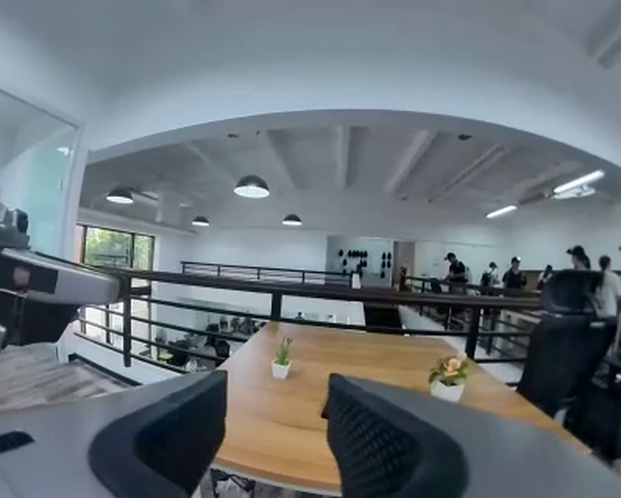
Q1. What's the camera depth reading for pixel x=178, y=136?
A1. From the viewpoint of this photo, pixel x=178, y=136 is 5.5 ft away.

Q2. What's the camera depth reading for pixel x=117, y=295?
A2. From the viewpoint of this photo, pixel x=117, y=295 is 0.5 ft away.

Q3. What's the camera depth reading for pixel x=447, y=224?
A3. From the viewpoint of this photo, pixel x=447, y=224 is 18.8 ft away.

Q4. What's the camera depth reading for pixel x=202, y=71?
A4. From the viewpoint of this photo, pixel x=202, y=71 is 5.3 ft away.

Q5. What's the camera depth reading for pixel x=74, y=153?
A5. From the viewpoint of this photo, pixel x=74, y=153 is 4.8 ft away.

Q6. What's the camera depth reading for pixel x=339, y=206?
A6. From the viewpoint of this photo, pixel x=339, y=206 is 19.9 ft away.

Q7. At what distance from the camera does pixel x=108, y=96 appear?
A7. Pixel x=108, y=96 sits 5.6 ft from the camera.

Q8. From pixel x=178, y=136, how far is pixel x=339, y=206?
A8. The distance separating pixel x=178, y=136 and pixel x=339, y=206 is roughly 15.6 ft.

